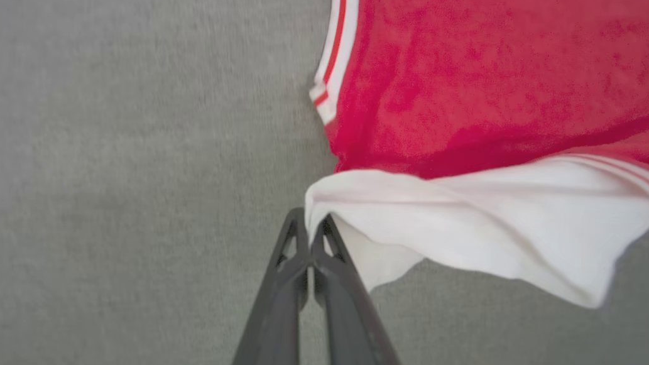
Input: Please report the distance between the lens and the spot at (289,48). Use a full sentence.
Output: Along the camera's viewing axis, the spot at (289,48) is 17.8 cm out.
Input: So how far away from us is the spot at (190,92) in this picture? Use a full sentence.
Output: The picture puts the spot at (190,92) at a depth of 17.8 cm.
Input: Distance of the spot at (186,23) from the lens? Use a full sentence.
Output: From the viewpoint of this photo, the spot at (186,23) is 17.5 cm away.
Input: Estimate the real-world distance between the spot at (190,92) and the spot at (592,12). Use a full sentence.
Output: The straight-line distance between the spot at (190,92) and the spot at (592,12) is 24.0 cm.
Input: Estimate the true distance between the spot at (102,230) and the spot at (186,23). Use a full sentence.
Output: Between the spot at (102,230) and the spot at (186,23), the distance is 13.5 cm.
